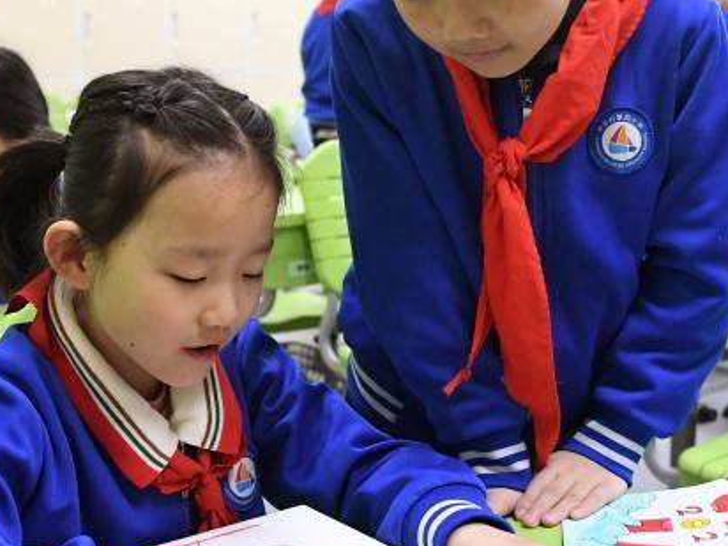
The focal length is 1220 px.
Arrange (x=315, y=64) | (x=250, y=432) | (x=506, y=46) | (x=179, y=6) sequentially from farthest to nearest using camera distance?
1. (x=179, y=6)
2. (x=315, y=64)
3. (x=250, y=432)
4. (x=506, y=46)

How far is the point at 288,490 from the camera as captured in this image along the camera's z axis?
3.71 ft

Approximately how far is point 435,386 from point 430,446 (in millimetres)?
89

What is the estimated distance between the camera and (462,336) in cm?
112

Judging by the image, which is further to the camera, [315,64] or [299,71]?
[299,71]

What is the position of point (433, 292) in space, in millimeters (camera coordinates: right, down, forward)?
(65, 18, 1114)

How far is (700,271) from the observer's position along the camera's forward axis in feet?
3.58

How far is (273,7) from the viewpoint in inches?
233

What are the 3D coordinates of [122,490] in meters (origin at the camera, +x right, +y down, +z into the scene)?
(-0.20, 0.18, 1.04)

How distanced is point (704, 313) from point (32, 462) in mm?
591

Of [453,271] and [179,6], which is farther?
[179,6]

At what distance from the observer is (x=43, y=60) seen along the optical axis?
5.24 metres

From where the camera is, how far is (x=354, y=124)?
1135 millimetres

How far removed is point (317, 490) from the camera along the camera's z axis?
1.10 metres

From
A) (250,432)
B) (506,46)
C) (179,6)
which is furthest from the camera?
(179,6)

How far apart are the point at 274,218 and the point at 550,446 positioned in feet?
1.11

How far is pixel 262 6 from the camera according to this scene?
589cm

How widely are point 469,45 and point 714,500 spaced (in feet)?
1.43

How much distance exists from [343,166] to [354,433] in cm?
25

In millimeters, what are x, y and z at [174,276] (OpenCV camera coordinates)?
(-152, 3, 999)

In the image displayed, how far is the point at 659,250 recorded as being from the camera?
1111 mm

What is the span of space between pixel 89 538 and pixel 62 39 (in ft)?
15.2
